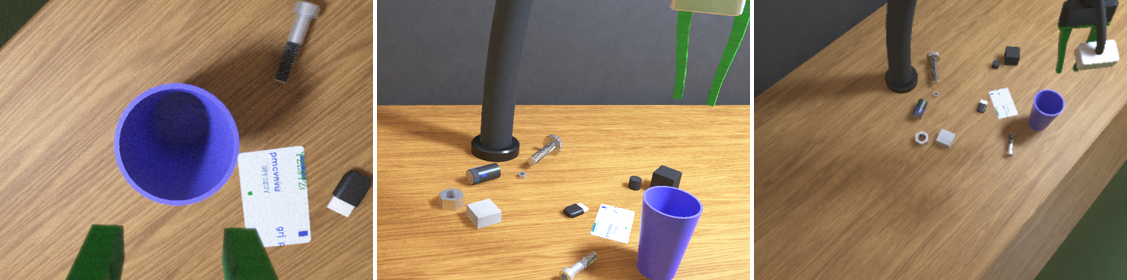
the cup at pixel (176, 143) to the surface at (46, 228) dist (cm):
14
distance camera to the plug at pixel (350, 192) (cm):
34
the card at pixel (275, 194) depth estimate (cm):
35
